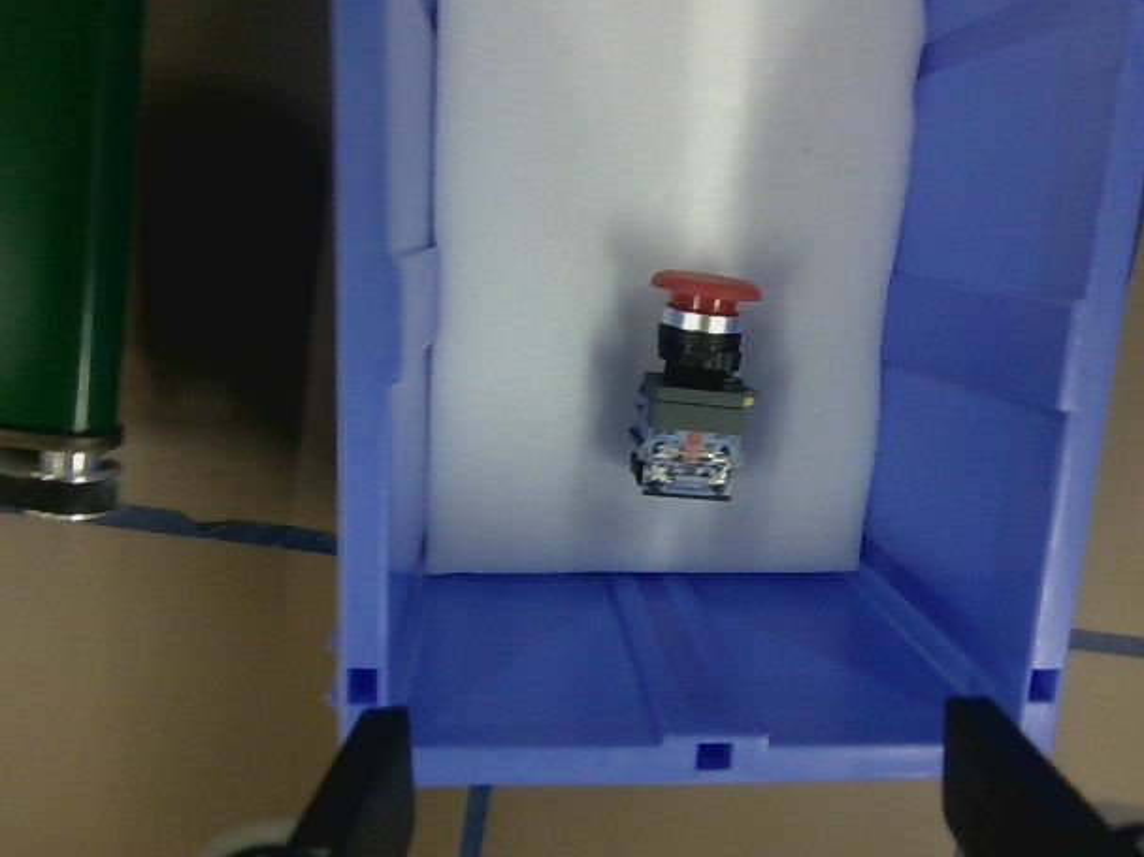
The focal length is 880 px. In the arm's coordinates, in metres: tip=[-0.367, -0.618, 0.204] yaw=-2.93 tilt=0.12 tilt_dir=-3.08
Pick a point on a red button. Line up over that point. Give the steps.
Red button: pixel (698, 388)
Spot straight below the gripper: (584, 498)
Gap right in the image ≈ 0.036 m
Gap up in the image ≈ 0.045 m
Image right, in the arm's axes = (cos(yaw), sin(yaw)) = (cos(-2.93), sin(-2.93)) = (-0.978, -0.210)
Image up, in the arm's axes = (-sin(yaw), cos(yaw)) = (0.210, -0.978)
Move = gap right × image right + gap up × image up = 0.036 × (-0.978, -0.210) + 0.045 × (0.210, -0.978) = (-0.026, -0.052) m
New position = tip + move = (-0.367, -0.618) + (-0.026, -0.052) = (-0.393, -0.670) m
Distance to move = √((-0.026)² + (-0.052)²) = 0.058 m
Lined up to begin with (within 0.02 m)? 0.058 ≥ 0.02, so no
